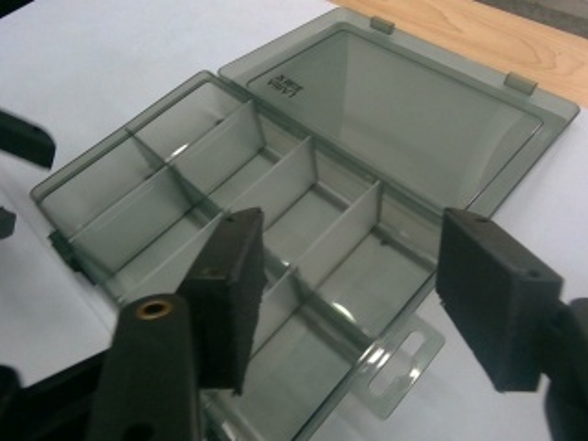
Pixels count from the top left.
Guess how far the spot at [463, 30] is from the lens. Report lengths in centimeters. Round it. 34 centimeters.
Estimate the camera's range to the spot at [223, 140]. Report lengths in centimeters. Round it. 24 centimeters.
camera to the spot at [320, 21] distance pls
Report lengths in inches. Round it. 14 inches.
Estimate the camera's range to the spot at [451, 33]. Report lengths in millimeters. 340 millimeters.
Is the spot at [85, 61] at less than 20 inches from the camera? Yes.
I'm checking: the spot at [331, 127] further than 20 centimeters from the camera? Yes.
